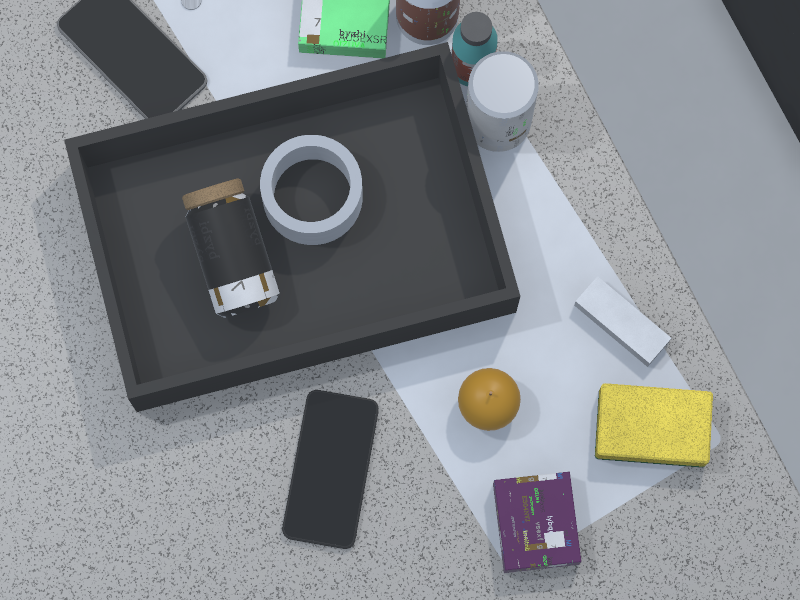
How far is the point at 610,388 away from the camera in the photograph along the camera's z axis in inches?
86.35

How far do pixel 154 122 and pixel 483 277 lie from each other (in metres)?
0.352

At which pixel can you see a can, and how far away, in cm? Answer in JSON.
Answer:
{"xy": [501, 100], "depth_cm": 215.9}

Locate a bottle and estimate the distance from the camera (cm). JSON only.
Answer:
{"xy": [472, 43], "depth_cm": 217.9}

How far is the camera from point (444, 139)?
7.461 ft

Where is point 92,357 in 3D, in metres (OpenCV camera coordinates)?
(-0.298, 0.056, 2.230)

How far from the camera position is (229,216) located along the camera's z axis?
2172 millimetres

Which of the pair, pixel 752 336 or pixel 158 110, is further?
pixel 752 336

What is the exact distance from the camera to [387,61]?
7.270ft

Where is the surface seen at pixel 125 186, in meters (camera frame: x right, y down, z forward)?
(-0.270, -0.112, 2.263)

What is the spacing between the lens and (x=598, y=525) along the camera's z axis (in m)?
2.197

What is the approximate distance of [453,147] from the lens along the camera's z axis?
2.273 meters

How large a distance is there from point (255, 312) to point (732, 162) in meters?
0.937

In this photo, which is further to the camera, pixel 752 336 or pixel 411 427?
pixel 752 336

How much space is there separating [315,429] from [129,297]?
0.735ft

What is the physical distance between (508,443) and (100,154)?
0.485 m

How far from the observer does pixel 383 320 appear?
7.092ft

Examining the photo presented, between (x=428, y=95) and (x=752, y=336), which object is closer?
(x=428, y=95)

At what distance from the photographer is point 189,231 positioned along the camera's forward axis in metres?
2.253
